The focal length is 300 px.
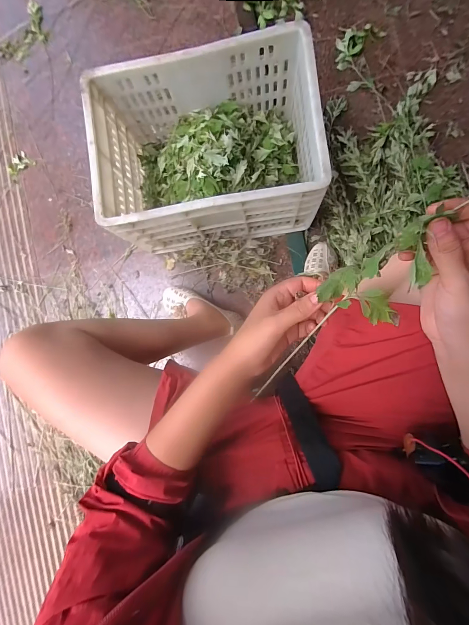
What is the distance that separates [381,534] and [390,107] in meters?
0.989

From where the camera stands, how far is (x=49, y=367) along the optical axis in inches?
17.46

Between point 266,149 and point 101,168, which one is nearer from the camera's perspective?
point 101,168

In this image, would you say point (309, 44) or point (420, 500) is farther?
point (309, 44)

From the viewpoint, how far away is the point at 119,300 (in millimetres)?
898

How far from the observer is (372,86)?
0.830 meters

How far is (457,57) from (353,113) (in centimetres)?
29.1

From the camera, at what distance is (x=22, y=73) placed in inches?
36.91

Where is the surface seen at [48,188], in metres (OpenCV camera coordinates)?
(-0.575, -0.383, 0.929)

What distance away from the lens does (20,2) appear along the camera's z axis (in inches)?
37.86

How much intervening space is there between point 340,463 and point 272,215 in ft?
1.840

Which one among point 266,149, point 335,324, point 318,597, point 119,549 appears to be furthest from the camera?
point 266,149

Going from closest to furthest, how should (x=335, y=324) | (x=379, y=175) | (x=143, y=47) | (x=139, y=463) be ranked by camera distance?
(x=139, y=463)
(x=335, y=324)
(x=379, y=175)
(x=143, y=47)

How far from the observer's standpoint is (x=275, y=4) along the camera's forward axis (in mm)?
861

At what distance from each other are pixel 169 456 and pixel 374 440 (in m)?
0.236

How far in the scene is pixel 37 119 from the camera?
933mm

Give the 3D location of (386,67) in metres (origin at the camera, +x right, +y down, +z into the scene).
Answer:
(0.418, -0.674, 0.826)

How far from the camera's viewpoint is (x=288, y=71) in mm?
649

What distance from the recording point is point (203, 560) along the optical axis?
231 millimetres

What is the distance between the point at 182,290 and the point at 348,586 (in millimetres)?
713

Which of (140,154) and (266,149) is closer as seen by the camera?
(266,149)

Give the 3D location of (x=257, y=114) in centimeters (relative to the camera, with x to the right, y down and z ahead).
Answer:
(5.6, -48.2, 73.1)

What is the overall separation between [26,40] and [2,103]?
0.697ft
